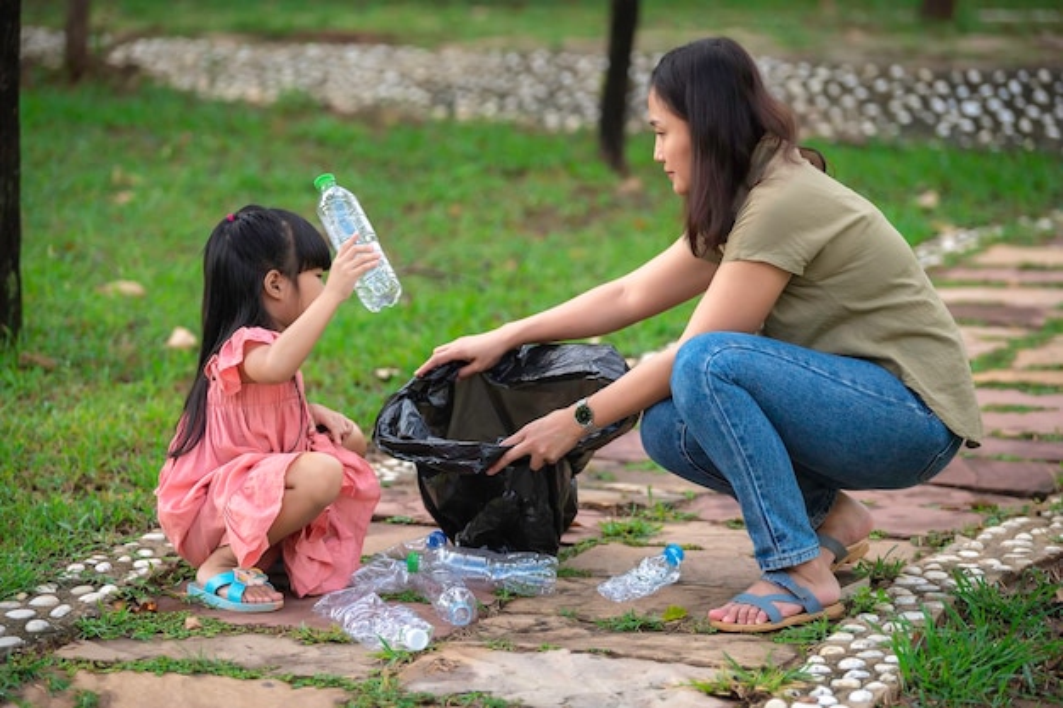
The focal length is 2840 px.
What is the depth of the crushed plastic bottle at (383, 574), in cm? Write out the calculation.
Opposite edges: (351, 578), (409, 578)
Real size ≈ 14.1 cm
Size in the image = 409 − 351 = 58 px
Depth = focal length × real size ÷ size in the image = 2840 × 14.1 ÷ 58 = 690.4 cm
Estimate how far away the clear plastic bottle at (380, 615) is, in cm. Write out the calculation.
Opposite edges: (320, 598), (427, 647)
Real size ≈ 25.9 cm
Size in the image = √((427 − 320)² + (647 − 598)²) = 118 px
Depth = focal length × real size ÷ size in the image = 2840 × 25.9 ÷ 118 = 623.4 cm
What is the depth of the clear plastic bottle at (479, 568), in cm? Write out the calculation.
Opposite edges: (420, 566), (556, 576)
Real size ≈ 33.9 cm
Size in the image = √((556 − 420)² + (576 − 566)²) = 136 px
Depth = focal length × real size ÷ size in the image = 2840 × 33.9 ÷ 136 = 707.9 cm
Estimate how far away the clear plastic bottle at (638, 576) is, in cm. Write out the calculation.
Opposite edges: (602, 597), (684, 550)
Real size ≈ 22.5 cm
Size in the image = √((684 − 602)² + (597 − 550)²) = 95 px
Depth = focal length × real size ÷ size in the image = 2840 × 22.5 ÷ 95 = 672.6 cm
